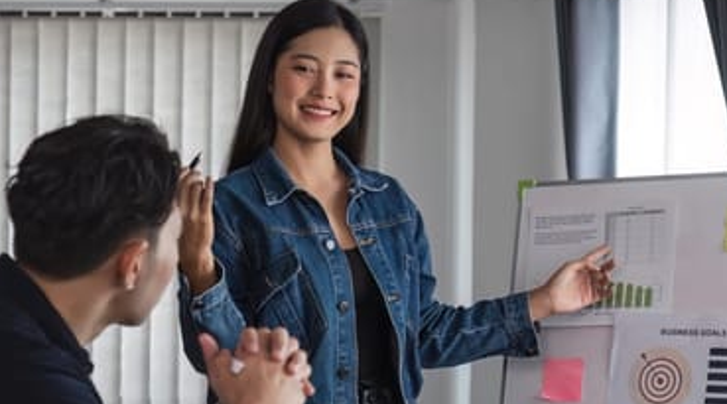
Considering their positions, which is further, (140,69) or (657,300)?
(140,69)

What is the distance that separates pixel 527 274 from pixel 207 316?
0.75 meters

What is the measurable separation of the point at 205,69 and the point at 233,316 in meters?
3.16

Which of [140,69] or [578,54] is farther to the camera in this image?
[140,69]

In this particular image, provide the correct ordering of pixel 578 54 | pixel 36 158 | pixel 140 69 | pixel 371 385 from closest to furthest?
pixel 36 158
pixel 371 385
pixel 578 54
pixel 140 69

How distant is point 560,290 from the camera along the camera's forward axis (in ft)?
10.2

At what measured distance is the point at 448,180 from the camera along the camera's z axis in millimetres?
5729

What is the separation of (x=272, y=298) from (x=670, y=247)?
0.72 m

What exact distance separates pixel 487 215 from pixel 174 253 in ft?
12.1

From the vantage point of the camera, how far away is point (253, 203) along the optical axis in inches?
114

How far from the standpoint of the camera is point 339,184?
3019mm

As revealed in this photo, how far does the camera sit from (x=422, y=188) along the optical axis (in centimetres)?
584

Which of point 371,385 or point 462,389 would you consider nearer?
point 371,385

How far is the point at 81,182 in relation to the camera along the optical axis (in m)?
1.77

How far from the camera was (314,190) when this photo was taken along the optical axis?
2986 millimetres

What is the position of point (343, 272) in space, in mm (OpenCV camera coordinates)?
(-34, 121, 2897)

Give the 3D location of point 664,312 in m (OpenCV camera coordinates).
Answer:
(0.54, 0.20, 3.00)

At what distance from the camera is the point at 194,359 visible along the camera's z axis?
2.90m

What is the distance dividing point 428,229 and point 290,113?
2.88 m

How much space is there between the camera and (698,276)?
2.98 m

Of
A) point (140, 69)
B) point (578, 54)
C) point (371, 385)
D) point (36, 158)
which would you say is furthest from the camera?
point (140, 69)

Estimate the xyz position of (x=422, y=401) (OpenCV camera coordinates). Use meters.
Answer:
(0.20, 0.68, 5.75)

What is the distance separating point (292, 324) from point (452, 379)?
9.28 feet
